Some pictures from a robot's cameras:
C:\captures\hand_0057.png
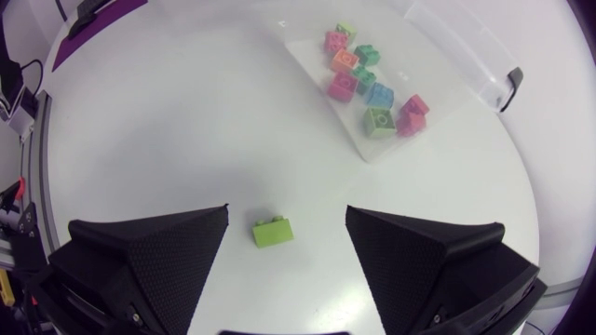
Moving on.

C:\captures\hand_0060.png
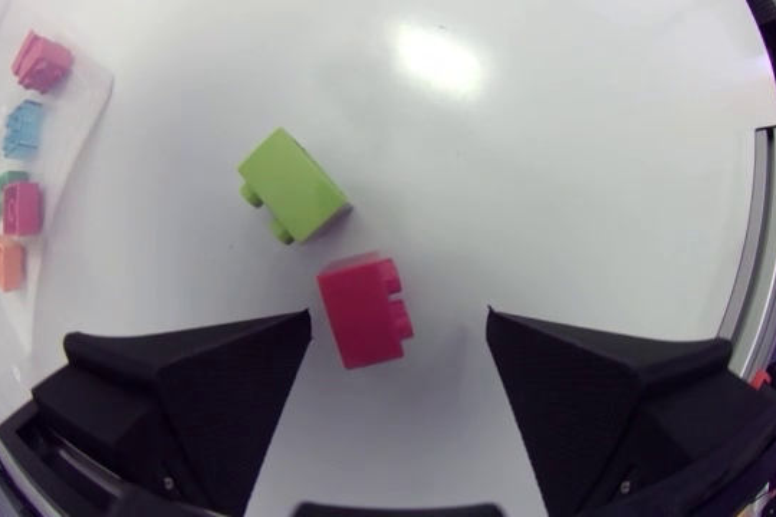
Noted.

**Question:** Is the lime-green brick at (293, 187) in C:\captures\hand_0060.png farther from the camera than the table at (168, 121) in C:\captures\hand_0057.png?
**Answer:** No.

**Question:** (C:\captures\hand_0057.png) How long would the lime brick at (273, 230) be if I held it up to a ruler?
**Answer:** 0.032 meters.

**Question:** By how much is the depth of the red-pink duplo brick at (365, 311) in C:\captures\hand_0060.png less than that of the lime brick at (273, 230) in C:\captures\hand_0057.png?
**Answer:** 0.073 meters.

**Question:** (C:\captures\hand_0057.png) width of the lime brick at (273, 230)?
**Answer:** 0.021 meters.

